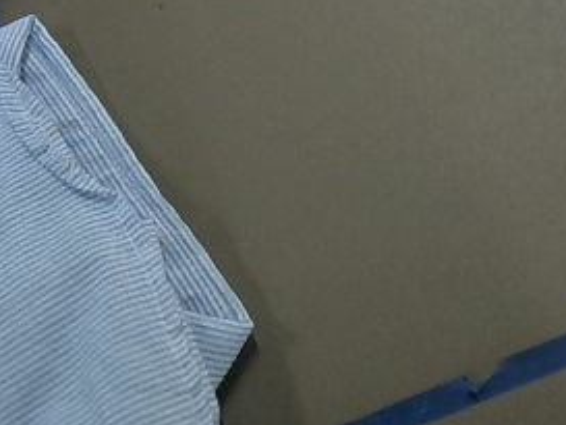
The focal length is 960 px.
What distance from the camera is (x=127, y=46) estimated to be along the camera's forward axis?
1.266ft

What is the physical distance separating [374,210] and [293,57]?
0.229 ft

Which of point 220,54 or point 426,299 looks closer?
point 426,299

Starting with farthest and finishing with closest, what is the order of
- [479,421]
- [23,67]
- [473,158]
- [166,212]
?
[23,67], [166,212], [473,158], [479,421]

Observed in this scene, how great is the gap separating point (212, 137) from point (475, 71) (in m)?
0.101

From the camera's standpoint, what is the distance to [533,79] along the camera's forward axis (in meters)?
0.333

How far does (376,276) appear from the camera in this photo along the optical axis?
330 millimetres

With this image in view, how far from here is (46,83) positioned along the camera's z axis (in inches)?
15.19

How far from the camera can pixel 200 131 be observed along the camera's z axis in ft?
1.198

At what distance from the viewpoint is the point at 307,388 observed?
326 millimetres

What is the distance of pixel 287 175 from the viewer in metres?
0.350

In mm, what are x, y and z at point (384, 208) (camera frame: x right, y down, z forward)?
(36, -2, 336)

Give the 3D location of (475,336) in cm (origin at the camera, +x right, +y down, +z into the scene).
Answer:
(6.3, 4.0, 31.5)

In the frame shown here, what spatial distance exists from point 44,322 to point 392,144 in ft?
0.445

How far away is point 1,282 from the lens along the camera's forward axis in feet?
1.109

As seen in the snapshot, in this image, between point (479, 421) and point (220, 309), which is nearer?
point (479, 421)

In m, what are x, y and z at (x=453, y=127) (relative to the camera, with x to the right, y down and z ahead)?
(0.060, -0.030, 0.337)

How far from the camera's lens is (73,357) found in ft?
1.062

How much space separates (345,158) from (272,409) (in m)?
0.091

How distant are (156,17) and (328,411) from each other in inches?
6.75

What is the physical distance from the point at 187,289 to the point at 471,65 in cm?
12.9

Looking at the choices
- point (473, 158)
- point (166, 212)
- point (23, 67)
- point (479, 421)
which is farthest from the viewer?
point (23, 67)

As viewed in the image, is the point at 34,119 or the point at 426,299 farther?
the point at 34,119
